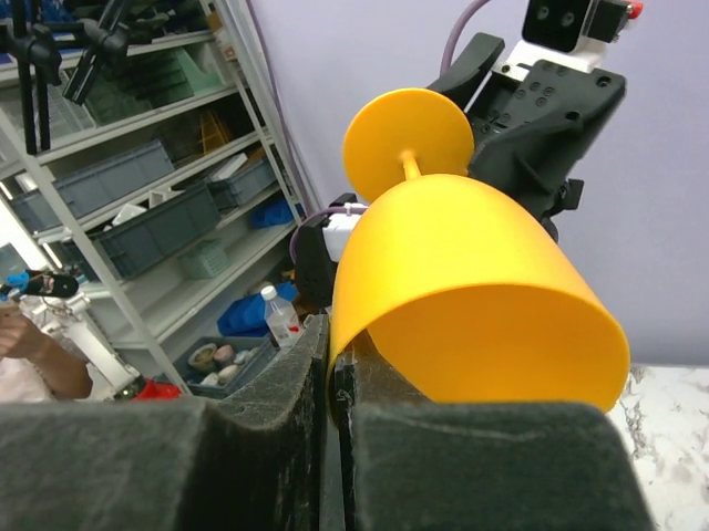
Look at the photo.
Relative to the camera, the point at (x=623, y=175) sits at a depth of 61.7cm.
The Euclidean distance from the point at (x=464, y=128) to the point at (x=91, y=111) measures 225.4cm.
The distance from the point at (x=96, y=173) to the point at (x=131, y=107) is 46.7cm.
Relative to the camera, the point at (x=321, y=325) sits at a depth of 12.9cm.
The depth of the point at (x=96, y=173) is 188.7cm.
